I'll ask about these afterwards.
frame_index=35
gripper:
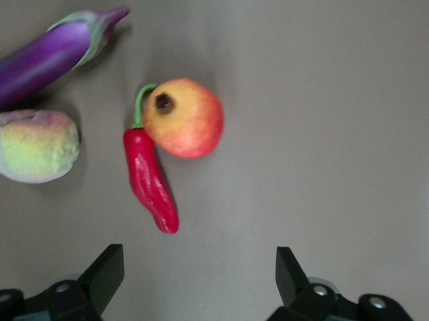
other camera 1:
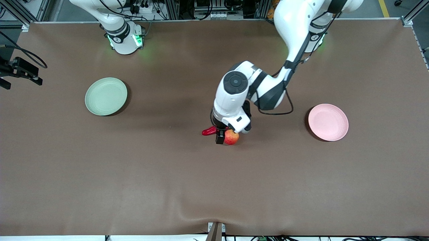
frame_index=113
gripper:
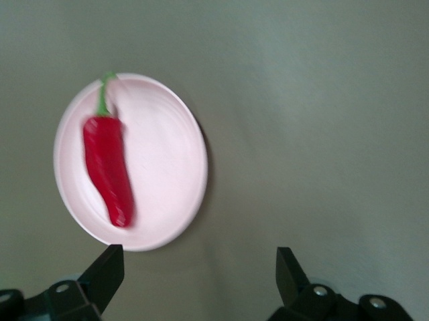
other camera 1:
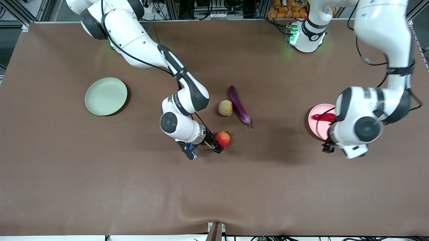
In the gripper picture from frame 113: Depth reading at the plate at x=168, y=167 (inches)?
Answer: 11.9
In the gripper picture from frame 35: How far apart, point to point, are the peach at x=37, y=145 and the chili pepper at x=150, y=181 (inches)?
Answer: 4.2
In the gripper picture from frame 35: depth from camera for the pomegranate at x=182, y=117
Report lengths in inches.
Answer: 8.8
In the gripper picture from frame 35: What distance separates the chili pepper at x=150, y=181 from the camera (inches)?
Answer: 10.8
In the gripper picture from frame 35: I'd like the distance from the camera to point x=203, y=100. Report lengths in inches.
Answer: 9.0
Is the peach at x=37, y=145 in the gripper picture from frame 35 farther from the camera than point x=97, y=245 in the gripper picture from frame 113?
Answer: no
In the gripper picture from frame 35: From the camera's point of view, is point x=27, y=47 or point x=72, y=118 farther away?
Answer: point x=72, y=118
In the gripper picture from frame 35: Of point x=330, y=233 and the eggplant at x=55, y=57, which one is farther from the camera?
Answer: point x=330, y=233
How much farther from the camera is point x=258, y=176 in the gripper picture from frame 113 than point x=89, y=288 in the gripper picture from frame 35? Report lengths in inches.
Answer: 6.5
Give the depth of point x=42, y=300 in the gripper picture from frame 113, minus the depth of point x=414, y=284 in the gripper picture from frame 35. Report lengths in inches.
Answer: -11.4
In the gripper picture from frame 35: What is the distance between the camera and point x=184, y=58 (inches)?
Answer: 10.8
